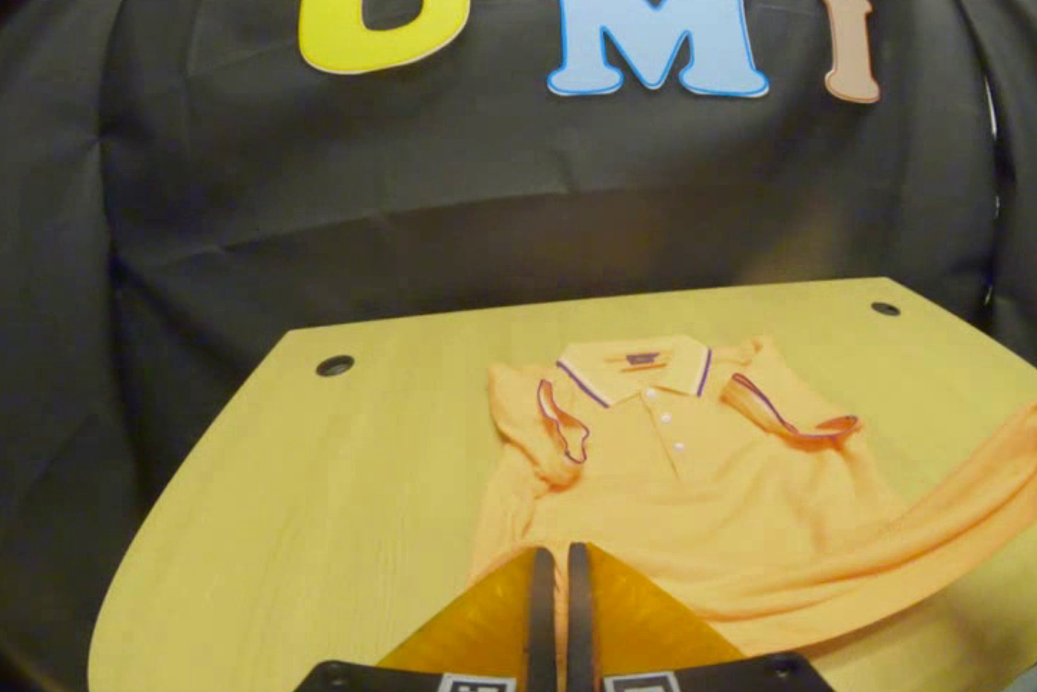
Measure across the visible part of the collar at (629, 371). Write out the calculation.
True size ≈ 16.6 cm
Edges: (568, 376), (708, 365)
Size in the image = sqrt((708 - 568)^2 + (376 - 365)^2) = 140 px
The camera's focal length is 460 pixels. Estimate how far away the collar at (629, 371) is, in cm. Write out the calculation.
Depth = focal length * true size / size in the image = 460 * 16.6 / 140 = 54.5 cm
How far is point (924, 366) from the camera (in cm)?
47.3
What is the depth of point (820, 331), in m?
0.582
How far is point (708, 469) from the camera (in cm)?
37.5
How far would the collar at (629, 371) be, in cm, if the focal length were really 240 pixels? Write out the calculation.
Depth = focal length * true size / size in the image = 240 * 16.6 / 140 = 28.5 cm
